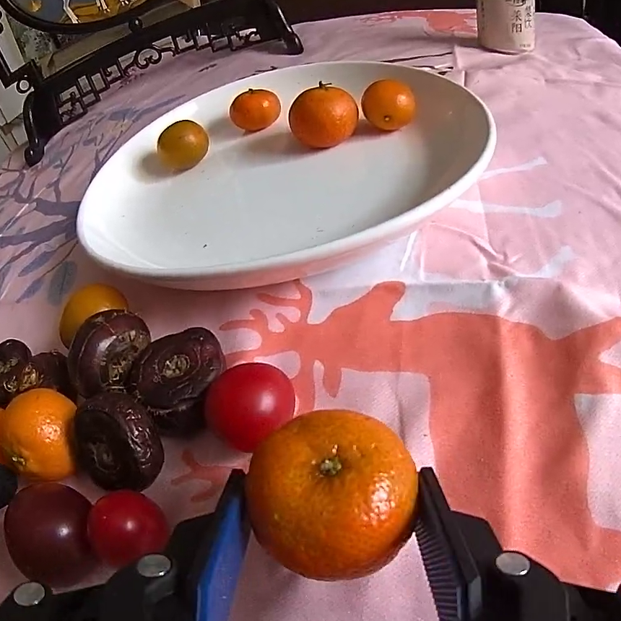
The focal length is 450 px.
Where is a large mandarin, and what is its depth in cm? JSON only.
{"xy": [331, 494], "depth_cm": 9.8}
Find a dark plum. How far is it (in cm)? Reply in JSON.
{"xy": [46, 531], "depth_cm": 12.3}
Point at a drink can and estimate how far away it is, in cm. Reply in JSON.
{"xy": [505, 14], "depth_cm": 32.5}
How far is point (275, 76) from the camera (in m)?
0.307
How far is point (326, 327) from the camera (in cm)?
18.9
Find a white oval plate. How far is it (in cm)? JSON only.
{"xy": [435, 201], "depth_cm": 16.9}
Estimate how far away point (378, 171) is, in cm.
23.8
